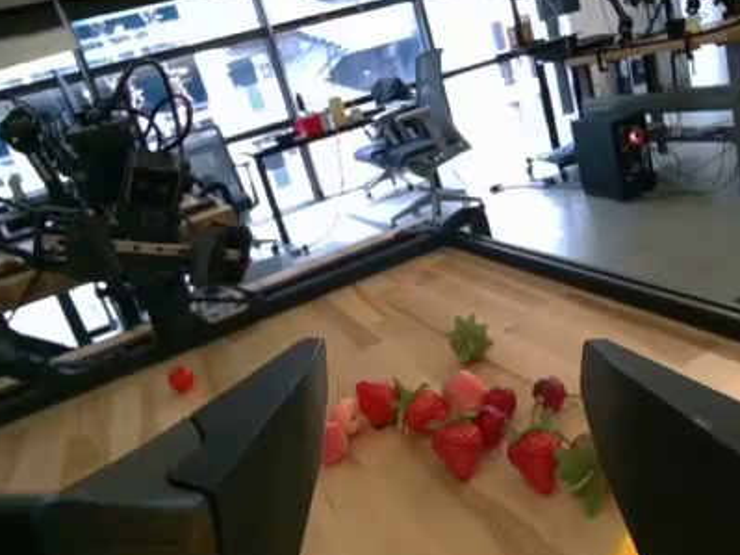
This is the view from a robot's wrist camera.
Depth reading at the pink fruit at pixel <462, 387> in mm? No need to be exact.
436 mm
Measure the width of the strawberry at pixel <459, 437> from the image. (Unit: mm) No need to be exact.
30 mm
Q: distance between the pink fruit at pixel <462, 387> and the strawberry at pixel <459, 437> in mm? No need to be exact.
64 mm
